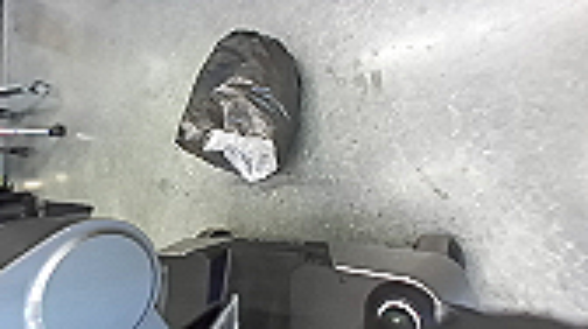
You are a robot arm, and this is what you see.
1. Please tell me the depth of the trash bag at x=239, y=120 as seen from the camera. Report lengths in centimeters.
Around 68.2 centimeters.
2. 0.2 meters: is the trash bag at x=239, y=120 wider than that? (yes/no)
Yes.
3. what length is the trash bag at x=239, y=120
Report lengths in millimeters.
361 millimeters end to end.
